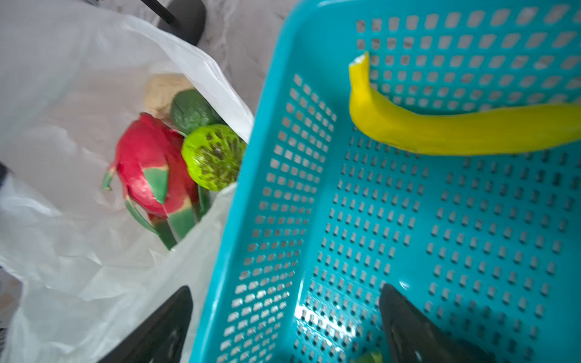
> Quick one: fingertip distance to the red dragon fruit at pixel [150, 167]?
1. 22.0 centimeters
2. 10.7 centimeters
1. 22.0 centimeters
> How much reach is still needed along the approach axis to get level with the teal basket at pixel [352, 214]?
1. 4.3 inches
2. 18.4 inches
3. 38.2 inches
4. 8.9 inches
1. 4.3 inches
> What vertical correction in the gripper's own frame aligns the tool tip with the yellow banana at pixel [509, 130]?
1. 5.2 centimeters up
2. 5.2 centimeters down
1. 5.2 centimeters up
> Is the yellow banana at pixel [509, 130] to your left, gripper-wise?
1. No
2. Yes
1. No
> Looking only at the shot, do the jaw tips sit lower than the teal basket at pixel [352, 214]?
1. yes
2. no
1. yes
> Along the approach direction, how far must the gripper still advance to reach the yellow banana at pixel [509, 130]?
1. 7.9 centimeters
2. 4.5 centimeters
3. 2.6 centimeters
1. 7.9 centimeters
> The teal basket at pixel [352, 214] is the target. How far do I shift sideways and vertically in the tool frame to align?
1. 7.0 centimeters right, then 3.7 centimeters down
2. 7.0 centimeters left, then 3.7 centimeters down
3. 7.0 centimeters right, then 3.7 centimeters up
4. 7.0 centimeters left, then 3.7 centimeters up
1. 7.0 centimeters right, then 3.7 centimeters down
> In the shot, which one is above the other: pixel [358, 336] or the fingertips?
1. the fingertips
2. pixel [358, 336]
1. the fingertips
